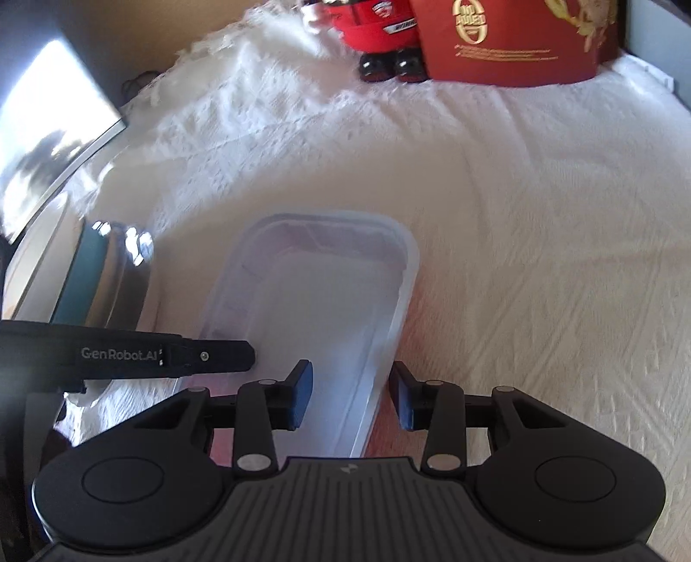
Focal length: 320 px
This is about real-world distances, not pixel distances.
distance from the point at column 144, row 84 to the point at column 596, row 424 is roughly 672 millimeters
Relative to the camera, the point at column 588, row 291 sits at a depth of 143 millimeters.
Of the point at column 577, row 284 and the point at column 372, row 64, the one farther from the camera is the point at column 372, row 64.
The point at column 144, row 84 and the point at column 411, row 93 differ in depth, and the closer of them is the point at column 411, row 93.
